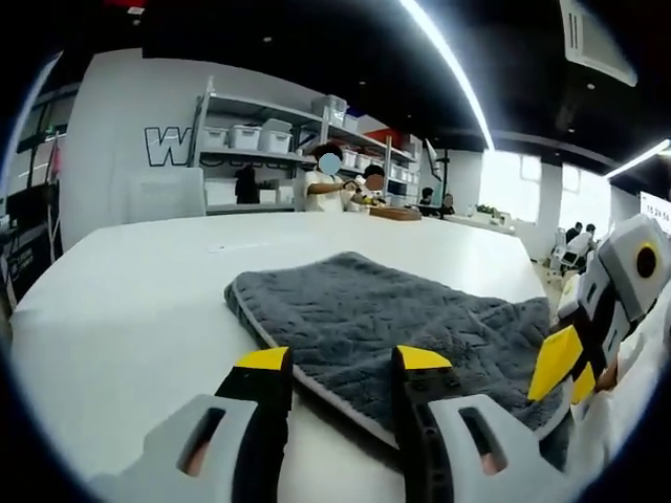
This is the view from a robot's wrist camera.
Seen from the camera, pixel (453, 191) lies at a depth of 4.87 meters.
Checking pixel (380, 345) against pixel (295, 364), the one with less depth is pixel (295, 364).
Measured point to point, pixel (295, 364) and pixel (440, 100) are 4.07 meters apart.
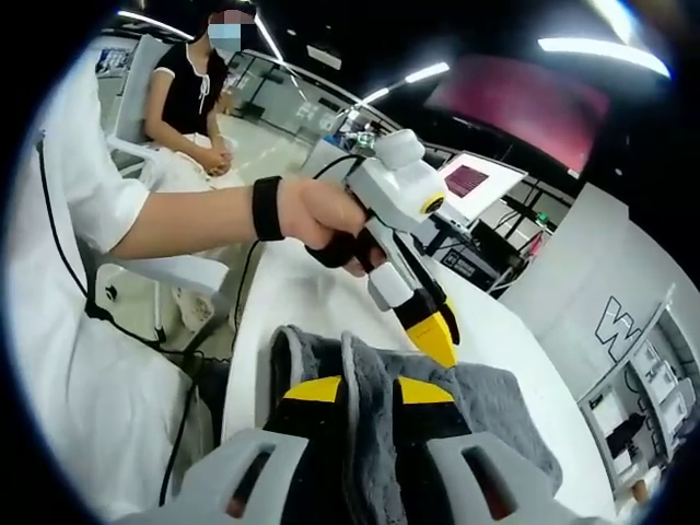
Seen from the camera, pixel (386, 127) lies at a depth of 4.75 meters.
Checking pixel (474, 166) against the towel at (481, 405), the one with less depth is the towel at (481, 405).
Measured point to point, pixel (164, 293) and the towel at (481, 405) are 1.07 meters apart.
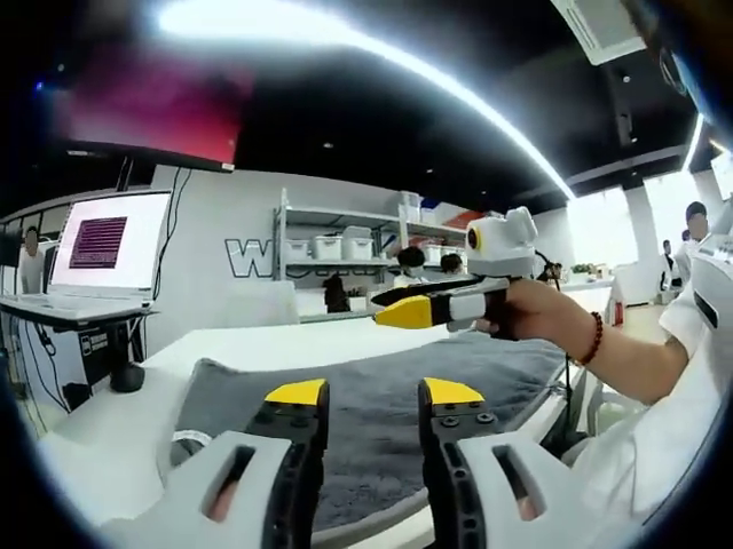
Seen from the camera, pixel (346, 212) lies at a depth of 2.65 meters.
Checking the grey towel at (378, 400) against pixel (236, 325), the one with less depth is the grey towel at (378, 400).
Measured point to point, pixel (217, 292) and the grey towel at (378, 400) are 2.72 meters apart.
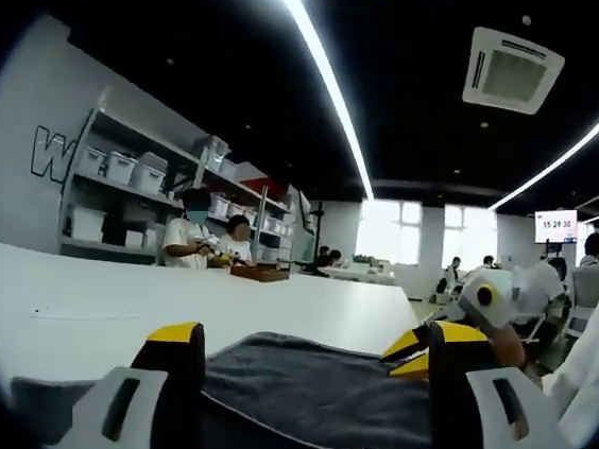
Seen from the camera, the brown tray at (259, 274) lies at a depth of 1.21 meters.
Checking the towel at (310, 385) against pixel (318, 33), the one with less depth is the towel at (310, 385).
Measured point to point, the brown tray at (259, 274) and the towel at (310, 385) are 0.99 meters apart.
